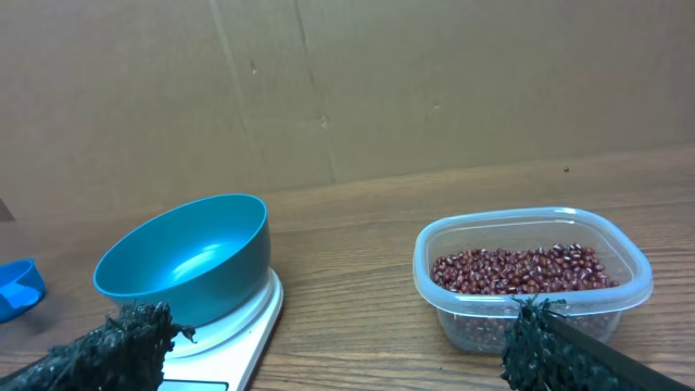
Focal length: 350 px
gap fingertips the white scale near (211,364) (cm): 26.0
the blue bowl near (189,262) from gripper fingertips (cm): 36.2
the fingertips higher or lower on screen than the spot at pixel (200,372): higher
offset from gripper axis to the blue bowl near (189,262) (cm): left by 18.1, down by 16.9
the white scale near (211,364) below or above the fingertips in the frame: below
